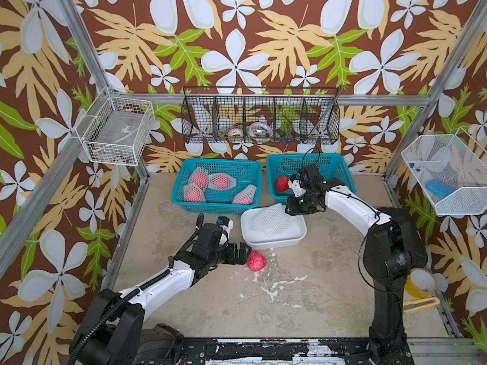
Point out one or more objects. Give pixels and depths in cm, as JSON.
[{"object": "blue object in basket", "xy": [439, 187], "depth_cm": 81.6}, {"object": "tape roll in wire basket", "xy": [235, 133], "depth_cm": 97.6}, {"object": "black base rail", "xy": [356, 354], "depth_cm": 75.4}, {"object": "silver object in wire basket", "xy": [259, 130], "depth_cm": 98.4}]
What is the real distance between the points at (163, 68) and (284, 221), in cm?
69.1
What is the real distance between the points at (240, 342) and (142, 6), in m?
1.047
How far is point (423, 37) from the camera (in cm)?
80.8
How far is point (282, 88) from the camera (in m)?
0.949
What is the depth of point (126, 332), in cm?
42.0
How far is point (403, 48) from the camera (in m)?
0.836
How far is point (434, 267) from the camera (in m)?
0.956
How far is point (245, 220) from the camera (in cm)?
100.8
